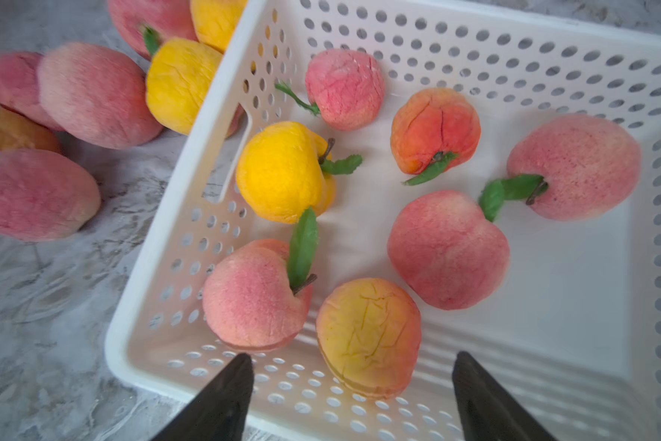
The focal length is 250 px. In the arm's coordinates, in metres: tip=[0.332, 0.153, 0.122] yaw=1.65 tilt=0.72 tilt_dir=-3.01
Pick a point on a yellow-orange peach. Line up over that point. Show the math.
Yellow-orange peach: pixel (369, 337)
Where the gripper would land: (357, 343)
Error right in the picture ≈ 0.006 m
Error up in the picture ≈ 0.003 m
Picture right, in the arm's axes = (cos(yaw), sin(yaw)) = (cos(1.65), sin(1.65)) = (-0.079, 0.997)
Picture up, in the arm's axes = (-sin(yaw), cos(yaw)) = (-0.997, -0.079)
Move = error right × picture right + error up × picture up = 0.006 × (-0.079, 0.997) + 0.003 × (-0.997, -0.079) = (-0.003, 0.006) m
Goal = tip + move = (0.332, 0.153) + (-0.003, 0.006) = (0.329, 0.159) m
Length of the move = √((-0.003)² + 0.006²) = 0.007 m
Lined up already (within 0.02 m)? 0.007 < 0.02, so yes
